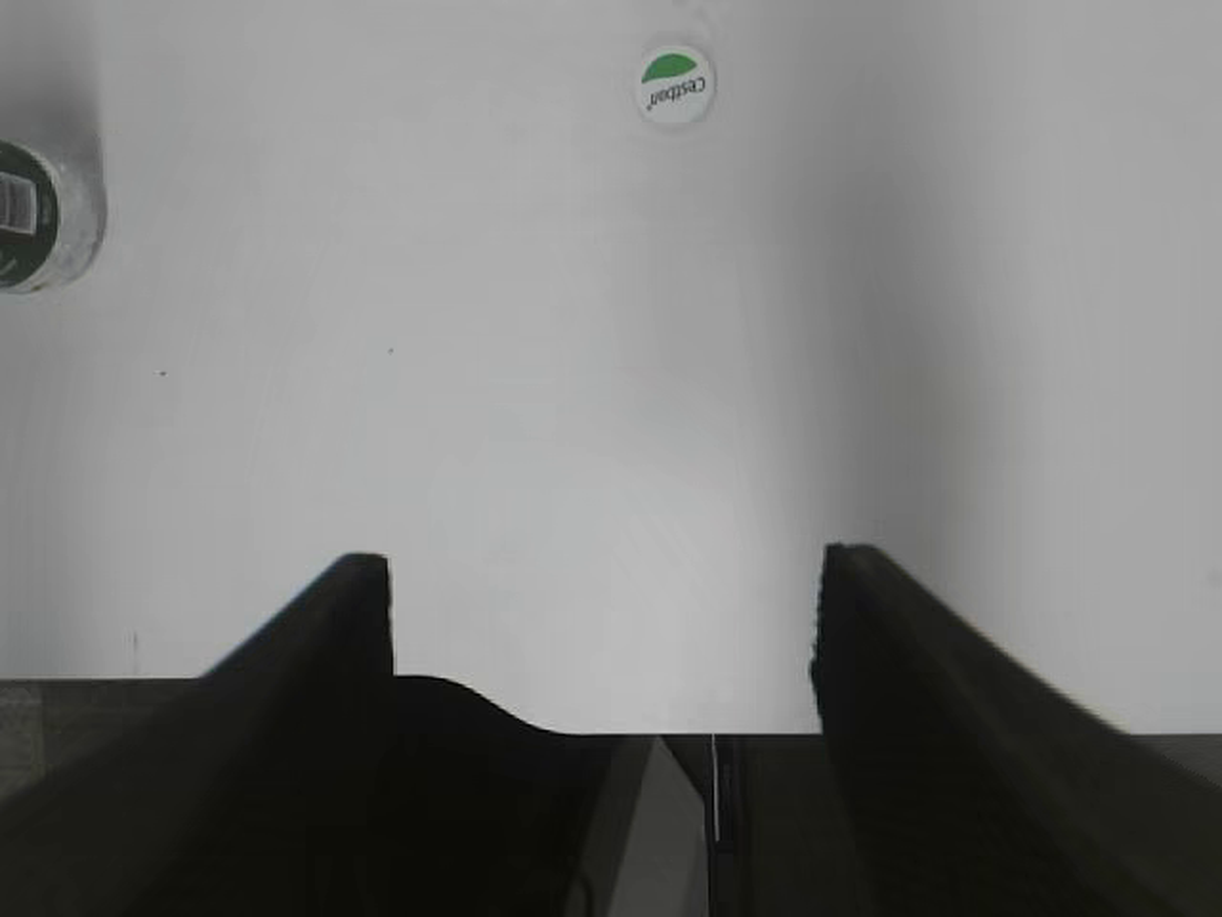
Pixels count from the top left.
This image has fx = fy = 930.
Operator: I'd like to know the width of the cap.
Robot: 0.029 m
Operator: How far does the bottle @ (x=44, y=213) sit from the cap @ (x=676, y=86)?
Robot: 0.243 m
